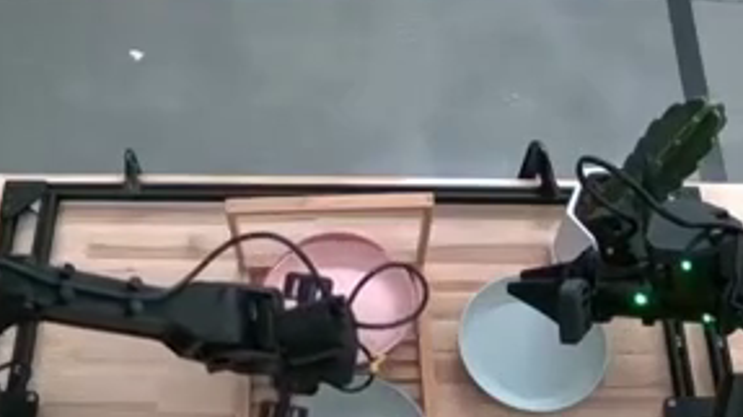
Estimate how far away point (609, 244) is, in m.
0.761
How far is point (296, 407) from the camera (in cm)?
92.9
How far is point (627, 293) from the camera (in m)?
0.784
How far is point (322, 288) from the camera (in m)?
0.931
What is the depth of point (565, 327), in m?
0.759
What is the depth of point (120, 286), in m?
0.738
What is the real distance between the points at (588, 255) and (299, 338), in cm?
31.3
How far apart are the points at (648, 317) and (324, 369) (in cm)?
33.3
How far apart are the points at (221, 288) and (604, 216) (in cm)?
36.6
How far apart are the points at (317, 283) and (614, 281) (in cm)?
32.1
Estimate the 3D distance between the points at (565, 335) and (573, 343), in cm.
1.0
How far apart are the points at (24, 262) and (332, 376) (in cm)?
34.6
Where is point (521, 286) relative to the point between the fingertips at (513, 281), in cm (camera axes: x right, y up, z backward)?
0.1, -0.7, 3.1
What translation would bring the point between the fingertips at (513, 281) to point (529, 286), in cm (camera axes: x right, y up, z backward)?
0.7, -0.7, 3.9
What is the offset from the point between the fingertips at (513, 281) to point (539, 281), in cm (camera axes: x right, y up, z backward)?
1.5, -0.3, 5.0
